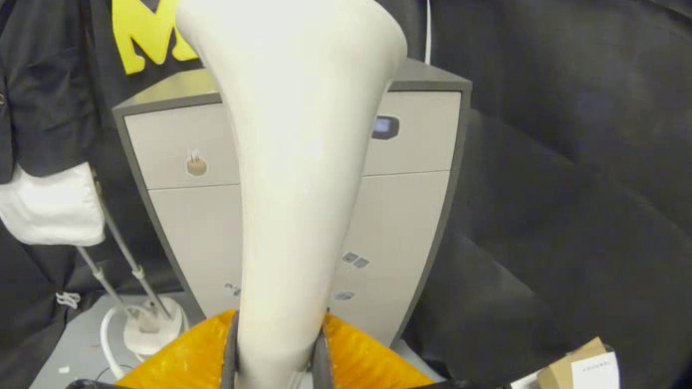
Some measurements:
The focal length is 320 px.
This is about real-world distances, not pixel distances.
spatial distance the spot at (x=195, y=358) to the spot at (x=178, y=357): 0.6 centimeters
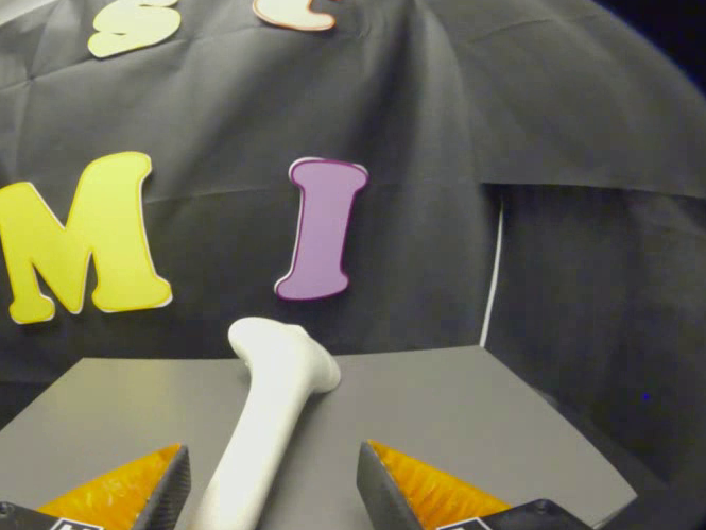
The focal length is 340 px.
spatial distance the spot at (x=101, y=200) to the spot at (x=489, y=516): 61.8 centimeters
